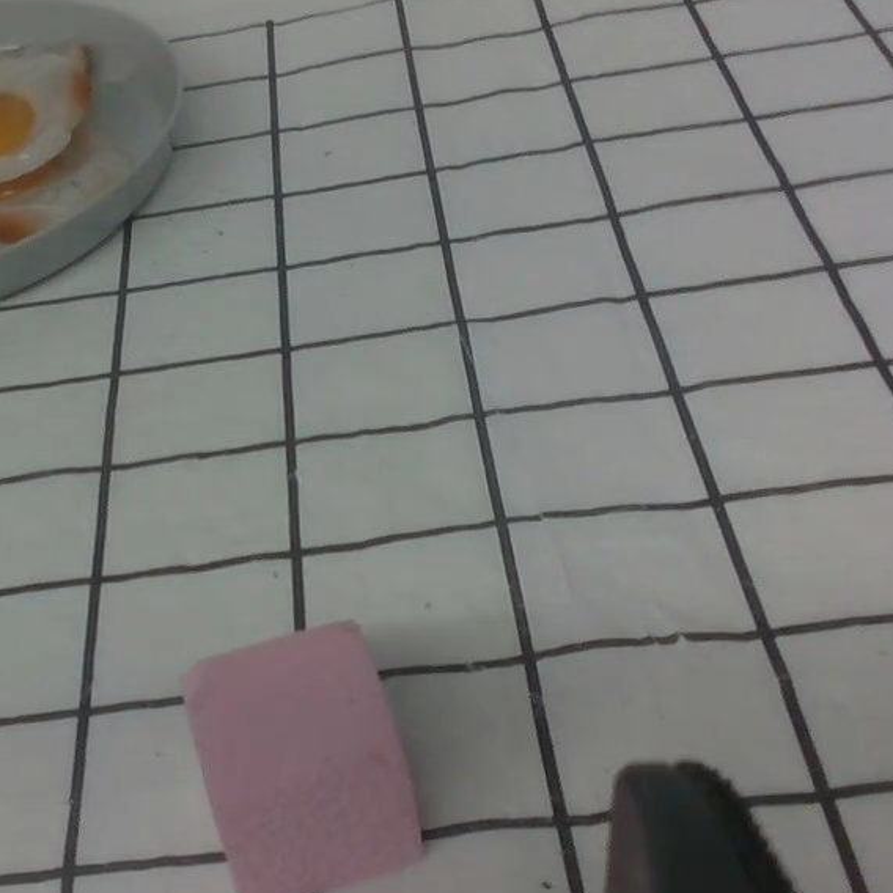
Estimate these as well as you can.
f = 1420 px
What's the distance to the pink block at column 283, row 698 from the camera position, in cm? It's roughly 25.4 cm from the lens.
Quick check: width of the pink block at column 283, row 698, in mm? 34 mm or so.
